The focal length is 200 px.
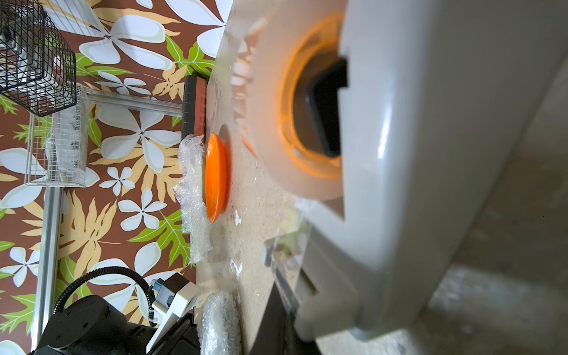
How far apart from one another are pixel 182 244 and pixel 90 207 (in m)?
0.314

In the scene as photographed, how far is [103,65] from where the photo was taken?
54.7 cm

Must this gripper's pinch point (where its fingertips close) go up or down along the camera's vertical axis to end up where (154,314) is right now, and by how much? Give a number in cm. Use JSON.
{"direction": "down", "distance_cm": 13.7}

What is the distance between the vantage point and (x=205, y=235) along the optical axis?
0.452m

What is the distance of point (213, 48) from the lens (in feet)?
1.598

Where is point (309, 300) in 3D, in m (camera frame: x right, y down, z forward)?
(0.009, 0.036, 0.062)

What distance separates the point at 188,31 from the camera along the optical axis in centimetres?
43.8

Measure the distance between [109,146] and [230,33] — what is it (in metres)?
0.642

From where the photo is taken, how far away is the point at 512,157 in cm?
5.3

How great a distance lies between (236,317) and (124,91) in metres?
0.783

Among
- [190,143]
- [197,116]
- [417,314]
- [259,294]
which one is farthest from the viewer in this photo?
[197,116]

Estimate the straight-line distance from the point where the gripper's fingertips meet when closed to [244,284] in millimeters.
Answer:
172

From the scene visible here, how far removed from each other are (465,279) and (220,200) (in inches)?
11.61

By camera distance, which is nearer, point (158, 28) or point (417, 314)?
point (417, 314)

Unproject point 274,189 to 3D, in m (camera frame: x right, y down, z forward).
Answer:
(-0.007, 0.010, 0.177)

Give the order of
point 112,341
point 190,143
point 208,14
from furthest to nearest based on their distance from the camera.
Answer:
point 190,143 > point 208,14 > point 112,341

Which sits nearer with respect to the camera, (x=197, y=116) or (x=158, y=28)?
(x=158, y=28)

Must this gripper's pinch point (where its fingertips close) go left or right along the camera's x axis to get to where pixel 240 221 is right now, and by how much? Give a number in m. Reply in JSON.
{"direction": "left", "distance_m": 0.055}

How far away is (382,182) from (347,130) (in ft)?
0.043

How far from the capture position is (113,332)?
0.900 ft

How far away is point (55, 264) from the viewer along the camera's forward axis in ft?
1.965

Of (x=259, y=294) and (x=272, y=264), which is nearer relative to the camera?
(x=272, y=264)

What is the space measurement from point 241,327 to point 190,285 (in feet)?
0.318

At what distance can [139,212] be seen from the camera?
726 mm

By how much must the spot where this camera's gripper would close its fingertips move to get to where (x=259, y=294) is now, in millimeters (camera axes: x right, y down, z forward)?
(-23, 62, 109)

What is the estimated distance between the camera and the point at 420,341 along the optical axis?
0.072 meters

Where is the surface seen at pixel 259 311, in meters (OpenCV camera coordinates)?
(-0.024, 0.129, 0.205)
